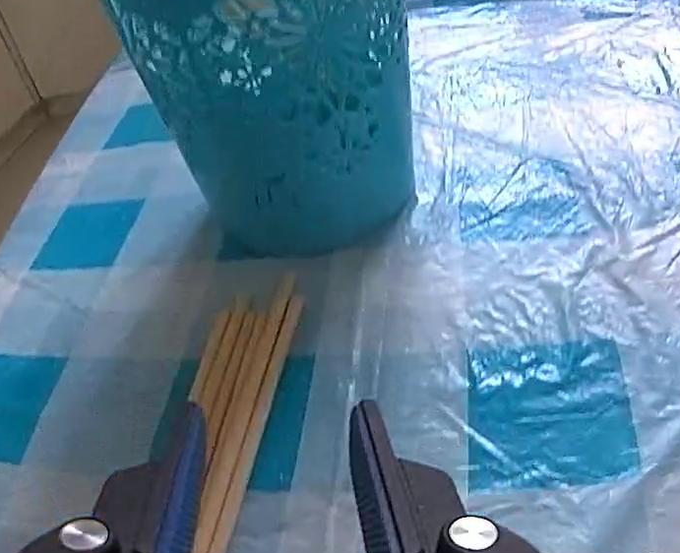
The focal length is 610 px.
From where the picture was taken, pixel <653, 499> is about 0.154 m away.
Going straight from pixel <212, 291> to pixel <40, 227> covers 0.138 m.
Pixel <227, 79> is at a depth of 0.199 m.
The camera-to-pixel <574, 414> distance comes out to 0.183 m.
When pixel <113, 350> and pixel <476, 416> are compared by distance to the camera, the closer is pixel <476, 416>.
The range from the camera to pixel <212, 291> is 0.258 m.
